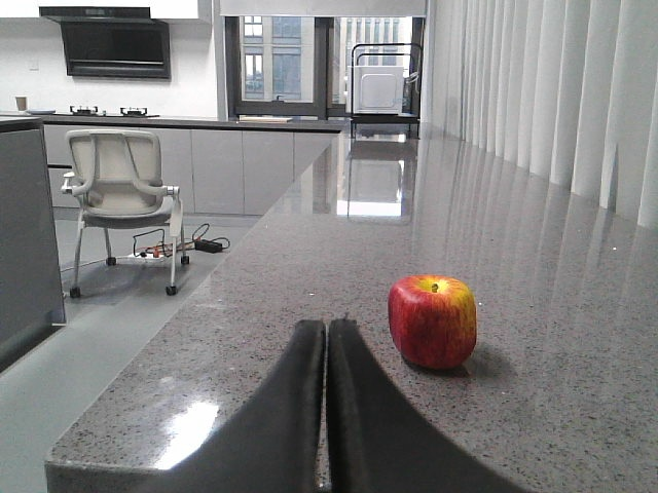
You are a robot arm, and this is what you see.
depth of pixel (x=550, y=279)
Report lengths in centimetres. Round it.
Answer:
61cm
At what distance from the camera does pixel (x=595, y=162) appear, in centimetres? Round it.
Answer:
110cm
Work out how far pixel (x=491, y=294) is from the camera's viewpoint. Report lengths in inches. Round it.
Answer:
22in
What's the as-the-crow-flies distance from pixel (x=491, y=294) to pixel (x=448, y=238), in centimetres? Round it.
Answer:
23cm
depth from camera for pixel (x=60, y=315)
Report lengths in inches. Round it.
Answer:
93in
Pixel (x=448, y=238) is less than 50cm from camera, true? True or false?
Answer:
False
